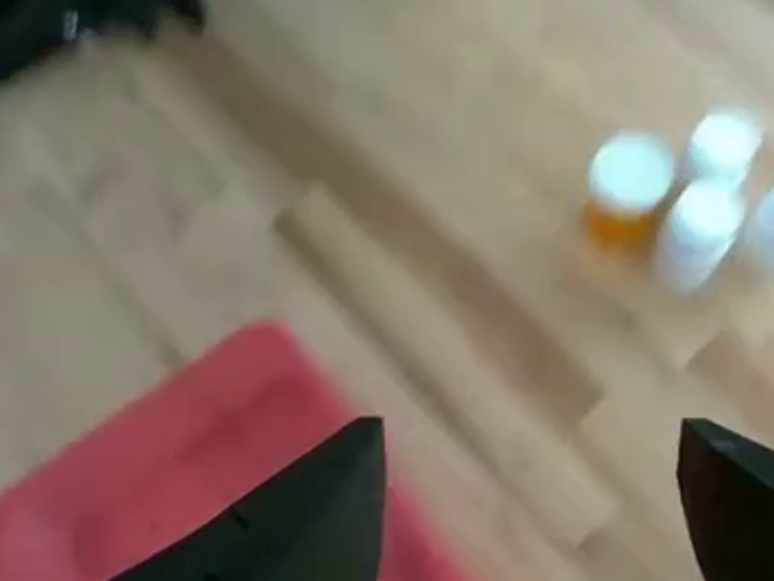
Compared with the fingertips, the cap at (633, 159) sits off to the side by 3.1 inches to the right.
To be level with the cap at (633, 159), the gripper must still advance 12.1 inches.
